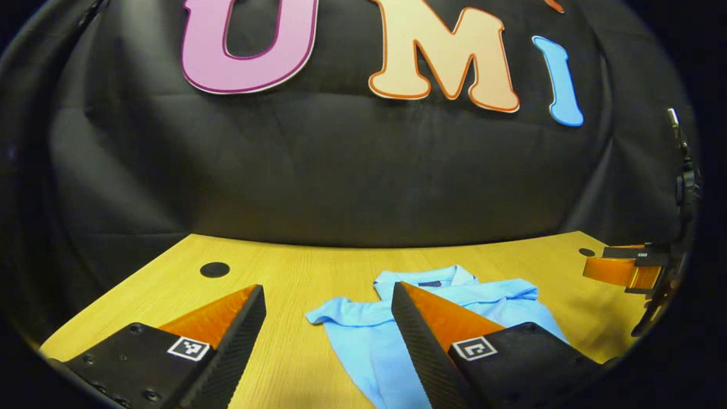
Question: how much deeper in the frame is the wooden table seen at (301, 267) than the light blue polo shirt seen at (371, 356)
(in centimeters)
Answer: 17.3cm.

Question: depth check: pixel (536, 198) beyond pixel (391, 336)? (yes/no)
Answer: Yes.

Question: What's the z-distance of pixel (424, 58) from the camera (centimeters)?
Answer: 37.1cm.

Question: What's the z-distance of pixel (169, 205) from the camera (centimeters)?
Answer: 41.7cm.

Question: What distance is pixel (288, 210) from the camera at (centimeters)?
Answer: 45.3cm.

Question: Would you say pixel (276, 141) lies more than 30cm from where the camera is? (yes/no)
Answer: Yes.

